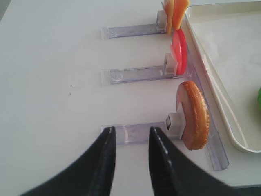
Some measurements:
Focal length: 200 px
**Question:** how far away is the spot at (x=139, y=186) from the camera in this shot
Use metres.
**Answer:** Somewhere near 0.290 metres.

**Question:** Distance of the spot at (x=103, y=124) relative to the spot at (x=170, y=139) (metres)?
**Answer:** I'd say 0.115 metres.

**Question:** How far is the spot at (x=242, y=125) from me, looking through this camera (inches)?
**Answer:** The spot at (x=242, y=125) sits about 13.1 inches away.

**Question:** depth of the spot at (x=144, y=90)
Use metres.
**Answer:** About 0.381 metres.

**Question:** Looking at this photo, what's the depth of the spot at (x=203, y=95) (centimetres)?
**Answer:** About 36.4 centimetres from the camera.

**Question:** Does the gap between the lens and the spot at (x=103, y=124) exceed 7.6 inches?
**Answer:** Yes.

